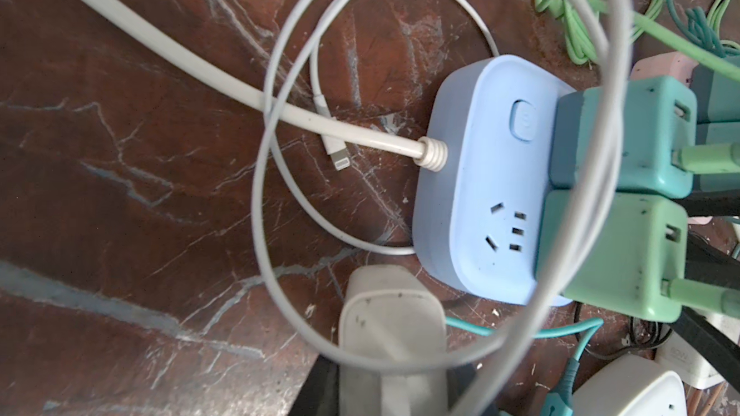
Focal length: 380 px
For the gripper to distance itself from the light-green plug seen at (x=616, y=259), does it need to move left or right? Left.
Look at the light-green plug seen at (x=616, y=259): is the blue socket seen at (x=477, y=184) to its left or its right in the photo? Left.
Based on this camera view, which vertical direction (up or down) moves the gripper away from the blue socket seen at (x=477, y=184)? Down.
Measured from the blue socket seen at (x=477, y=184), is the light-green plug seen at (x=616, y=259) up or down in the camera frame? Down.
